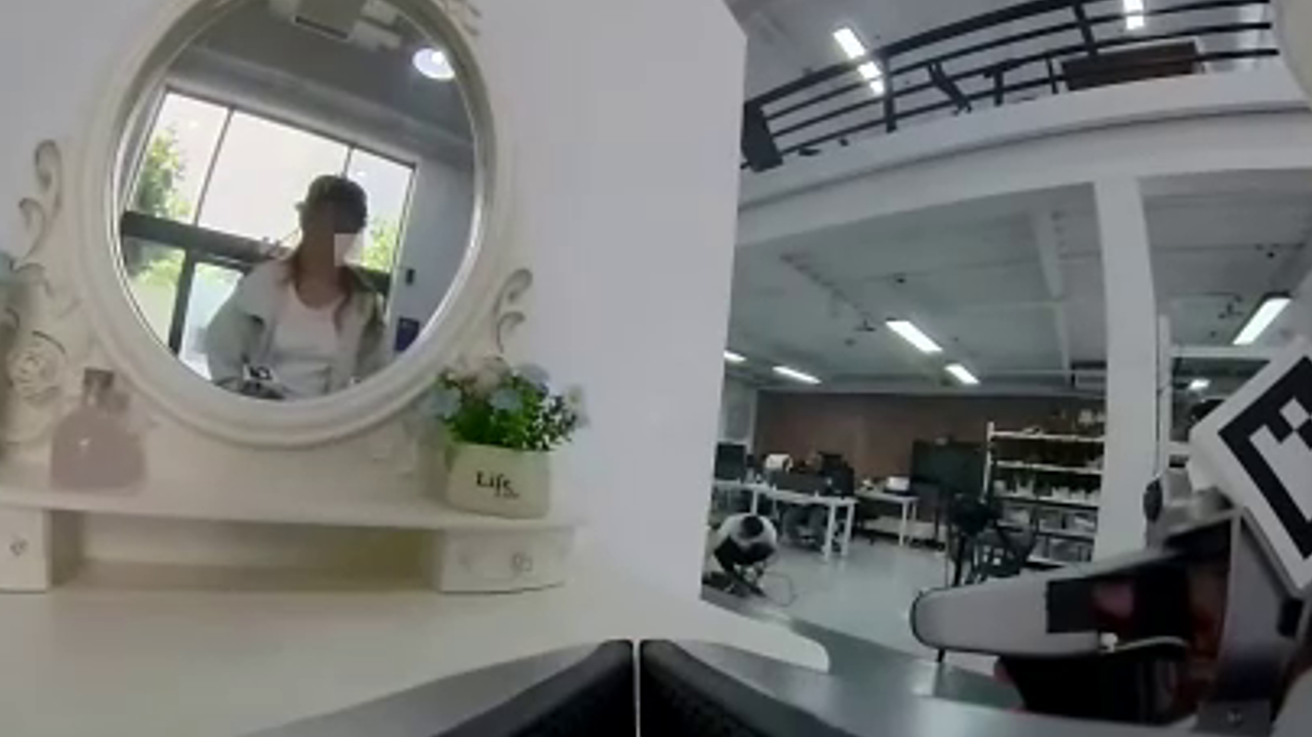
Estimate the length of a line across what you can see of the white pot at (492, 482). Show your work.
Real size ≈ 11.1 cm
Edges: (450, 475), (546, 487)
Size in the image = √((546 − 450)² + (487 − 475)²) = 97 px
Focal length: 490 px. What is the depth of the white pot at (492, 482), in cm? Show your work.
Distance from the camera = focal length × real size ÷ size in the image = 490 × 11.1 ÷ 97 = 56.1 cm
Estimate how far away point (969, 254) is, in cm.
307.5
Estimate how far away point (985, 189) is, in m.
2.132
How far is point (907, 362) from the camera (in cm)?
471.2
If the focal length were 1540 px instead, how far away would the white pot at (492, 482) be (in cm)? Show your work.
Distance from the camera = focal length × real size ÷ size in the image = 1540 × 11.1 ÷ 97 = 176.2 cm
